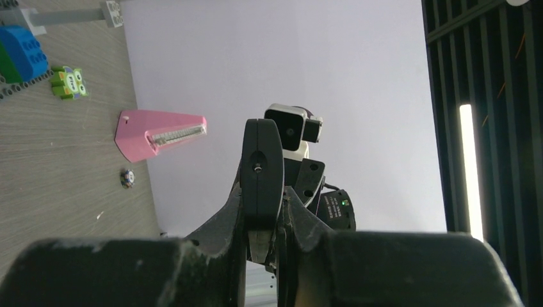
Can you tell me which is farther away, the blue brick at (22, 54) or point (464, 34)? Point (464, 34).
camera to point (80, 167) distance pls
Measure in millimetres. 482 mm.
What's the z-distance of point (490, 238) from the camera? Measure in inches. 86.1 in.
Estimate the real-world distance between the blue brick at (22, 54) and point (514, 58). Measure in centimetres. 247.1 cm.
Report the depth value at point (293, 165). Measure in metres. 0.269 m.
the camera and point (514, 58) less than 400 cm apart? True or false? True.
